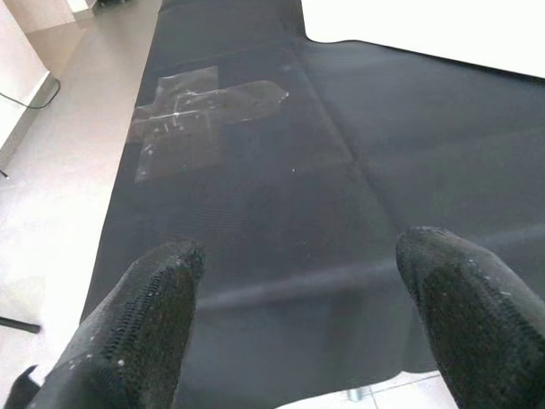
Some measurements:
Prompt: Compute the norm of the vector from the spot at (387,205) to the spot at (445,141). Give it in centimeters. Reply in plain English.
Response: 8.3 cm or so.

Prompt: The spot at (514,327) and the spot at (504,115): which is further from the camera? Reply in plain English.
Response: The spot at (504,115) is deeper.

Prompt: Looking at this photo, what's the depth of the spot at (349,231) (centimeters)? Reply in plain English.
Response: It's 24.6 cm away.

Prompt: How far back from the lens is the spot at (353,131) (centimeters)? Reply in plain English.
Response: Maybe 31.8 cm.

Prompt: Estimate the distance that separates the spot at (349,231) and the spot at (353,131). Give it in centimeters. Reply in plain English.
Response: Just about 11.2 cm.

